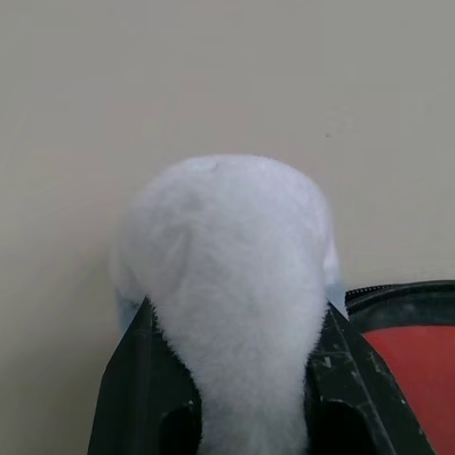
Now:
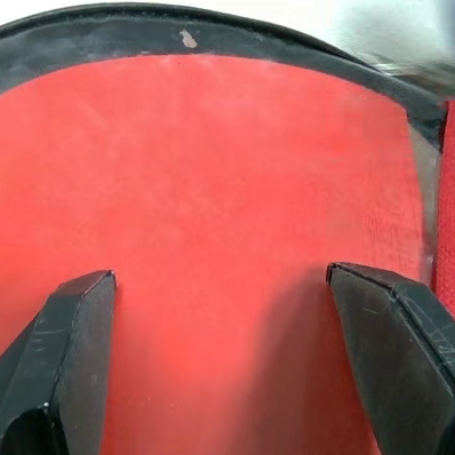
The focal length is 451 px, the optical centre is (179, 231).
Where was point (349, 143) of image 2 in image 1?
out of view
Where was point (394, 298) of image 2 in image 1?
on the gripper
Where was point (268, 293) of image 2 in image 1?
out of view
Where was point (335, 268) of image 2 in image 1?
out of view
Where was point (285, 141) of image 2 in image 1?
out of view
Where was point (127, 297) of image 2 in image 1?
out of view
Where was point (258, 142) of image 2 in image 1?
out of view
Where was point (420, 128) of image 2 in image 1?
out of view
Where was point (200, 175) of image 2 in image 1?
out of view
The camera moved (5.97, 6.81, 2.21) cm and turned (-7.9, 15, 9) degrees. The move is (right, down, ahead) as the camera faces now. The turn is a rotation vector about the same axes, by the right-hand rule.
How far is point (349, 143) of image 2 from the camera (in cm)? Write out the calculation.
Same point in image 1: out of view, so can't triangulate
Depth by eye ≈ 13.3 cm
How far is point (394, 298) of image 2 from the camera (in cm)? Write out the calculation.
Same point in image 1: it moves with the camera, so can't triangulate
Depth by eye ≈ 7.8 cm
